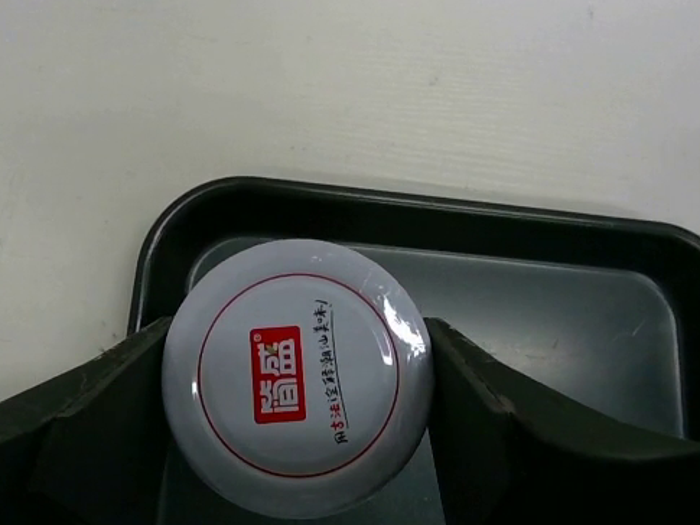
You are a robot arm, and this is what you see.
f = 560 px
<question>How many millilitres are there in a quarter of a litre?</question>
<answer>There are 250 millilitres in a quarter of a litre.</answer>
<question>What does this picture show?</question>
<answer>It shows a gripper holding a round, white-topped container over a dark tray on a pale surface.</answer>
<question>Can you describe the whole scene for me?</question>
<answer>A round white lid with a red label and a thin red ring is held between two dark gripper fingers. Below it is a dark rectangular tray with rounded corners. The tray rests on a pale, slightly marked surface.</answer>
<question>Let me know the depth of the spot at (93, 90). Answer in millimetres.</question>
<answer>231 millimeters</answer>
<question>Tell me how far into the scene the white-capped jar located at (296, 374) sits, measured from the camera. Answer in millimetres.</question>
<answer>112 millimeters</answer>
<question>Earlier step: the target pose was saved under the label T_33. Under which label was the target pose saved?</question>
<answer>The target pose was saved under the label T_33.</answer>
